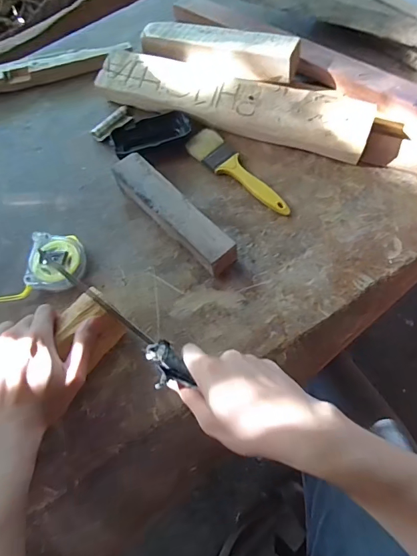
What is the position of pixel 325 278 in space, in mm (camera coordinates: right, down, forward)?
(142, 0, 487)

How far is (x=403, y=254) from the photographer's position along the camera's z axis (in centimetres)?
49.8

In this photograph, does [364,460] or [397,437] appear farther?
[397,437]

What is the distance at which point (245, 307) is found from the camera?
0.472 meters

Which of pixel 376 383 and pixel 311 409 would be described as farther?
pixel 376 383

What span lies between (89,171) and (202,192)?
0.163 m

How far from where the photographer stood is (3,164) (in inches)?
22.60

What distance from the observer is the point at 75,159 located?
0.575 metres

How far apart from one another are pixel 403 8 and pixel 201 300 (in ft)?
1.708

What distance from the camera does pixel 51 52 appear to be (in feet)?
2.079

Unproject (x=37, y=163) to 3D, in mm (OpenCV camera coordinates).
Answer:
(-245, -164, 575)

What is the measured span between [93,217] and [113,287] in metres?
0.108

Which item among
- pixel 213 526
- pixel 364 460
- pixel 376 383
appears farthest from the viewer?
pixel 376 383

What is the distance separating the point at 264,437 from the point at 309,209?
32.1cm

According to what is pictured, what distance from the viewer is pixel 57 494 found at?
39.0 centimetres

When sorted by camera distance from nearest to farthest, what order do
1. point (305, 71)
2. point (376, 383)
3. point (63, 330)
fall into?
1. point (63, 330)
2. point (305, 71)
3. point (376, 383)

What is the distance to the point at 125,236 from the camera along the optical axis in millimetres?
518

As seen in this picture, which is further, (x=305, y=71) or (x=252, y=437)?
(x=305, y=71)

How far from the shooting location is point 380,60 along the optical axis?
0.670m

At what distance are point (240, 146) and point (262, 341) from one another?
286 mm

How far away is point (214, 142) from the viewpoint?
1.881 feet

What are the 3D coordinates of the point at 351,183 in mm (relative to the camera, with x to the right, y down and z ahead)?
(194, -128, 545)

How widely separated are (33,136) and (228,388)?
485 mm
